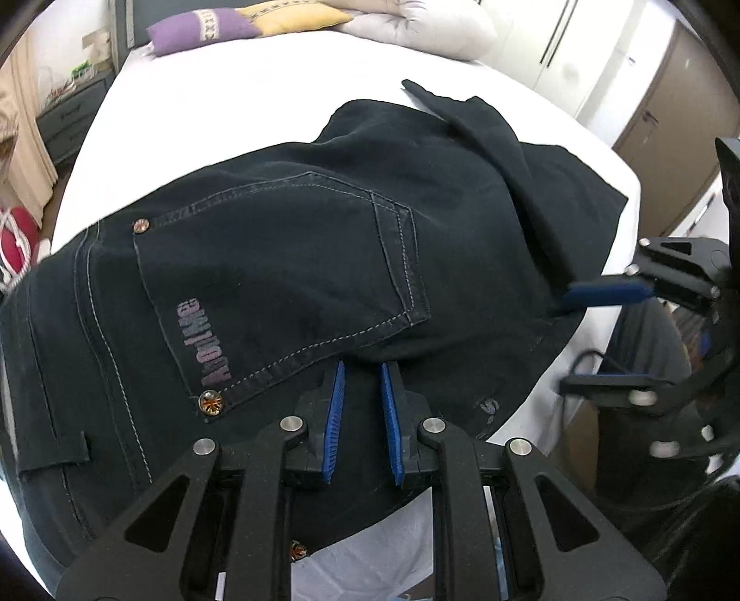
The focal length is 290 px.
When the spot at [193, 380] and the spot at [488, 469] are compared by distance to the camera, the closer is the spot at [488, 469].
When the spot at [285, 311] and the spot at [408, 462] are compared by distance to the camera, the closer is the spot at [408, 462].
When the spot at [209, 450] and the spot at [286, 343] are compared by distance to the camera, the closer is the spot at [209, 450].
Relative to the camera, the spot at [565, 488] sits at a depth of 0.046m.
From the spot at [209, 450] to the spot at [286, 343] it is 0.055m.
